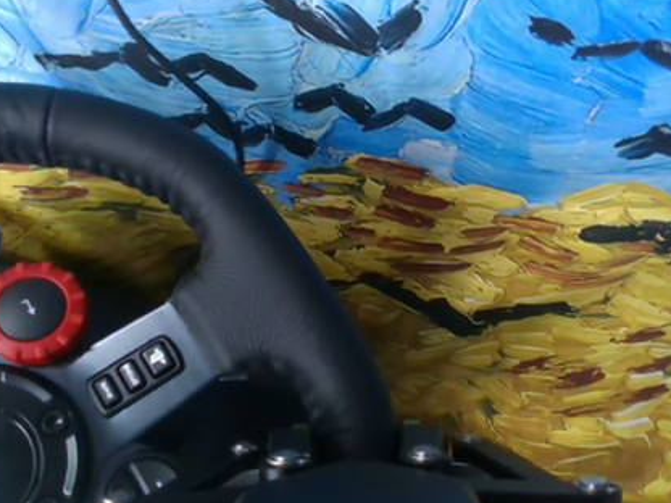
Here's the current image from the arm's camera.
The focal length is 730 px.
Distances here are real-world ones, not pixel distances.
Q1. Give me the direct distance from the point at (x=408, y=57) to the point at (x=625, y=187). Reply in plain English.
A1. The actual distance between the point at (x=408, y=57) and the point at (x=625, y=187) is close to 11.4 centimeters.

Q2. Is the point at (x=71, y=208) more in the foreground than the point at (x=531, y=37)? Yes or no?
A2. no

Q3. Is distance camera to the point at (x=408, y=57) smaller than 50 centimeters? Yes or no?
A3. yes

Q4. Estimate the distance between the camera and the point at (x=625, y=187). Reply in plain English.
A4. The image puts the point at (x=625, y=187) at a depth of 32.3 centimeters.

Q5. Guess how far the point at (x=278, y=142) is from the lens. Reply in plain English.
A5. The image puts the point at (x=278, y=142) at a depth of 33.5 centimeters.

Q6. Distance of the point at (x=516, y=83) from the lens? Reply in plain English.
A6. The camera is separated from the point at (x=516, y=83) by 30.8 centimeters.

